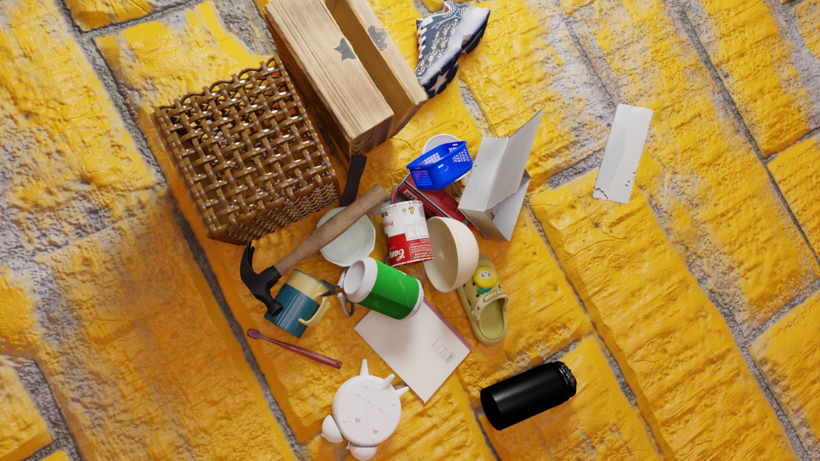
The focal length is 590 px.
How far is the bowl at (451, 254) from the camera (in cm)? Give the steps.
Opposite edges: (447, 217), (447, 292)
Real size ≈ 14.9 cm
Size in pixels = 292 - 217 = 75 px
Depth = focal length * real size / size in pixels = 590 * 14.9 / 75 = 117.2 cm
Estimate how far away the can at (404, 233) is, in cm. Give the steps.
Opposite edges: (400, 202), (412, 263)
Real size ≈ 12.4 cm
Size in pixels = sqrt((412 - 400)^2 + (263 - 202)^2) = 62 px
Depth = focal length * real size / size in pixels = 590 * 12.4 / 62 = 118.0 cm
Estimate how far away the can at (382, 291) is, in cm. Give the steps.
Opposite edges: (345, 273), (419, 306)
Real size ≈ 15.4 cm
Size in pixels = sqrt((419 - 345)^2 + (306 - 273)^2) = 81 px
Depth = focal length * real size / size in pixels = 590 * 15.4 / 81 = 112.2 cm
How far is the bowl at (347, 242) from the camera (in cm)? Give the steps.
Opposite edges: (345, 207), (345, 267)
Real size ≈ 11.7 cm
Size in pixels = 267 - 207 = 60 px
Depth = focal length * real size / size in pixels = 590 * 11.7 / 60 = 115.0 cm
